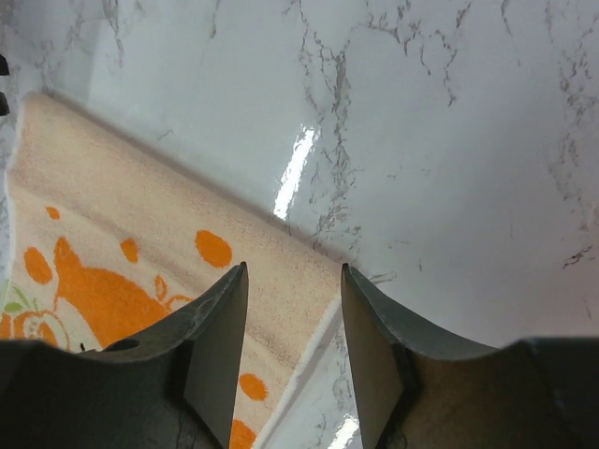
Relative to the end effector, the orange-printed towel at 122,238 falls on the left.
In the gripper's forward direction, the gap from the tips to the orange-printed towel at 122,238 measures 3 in.
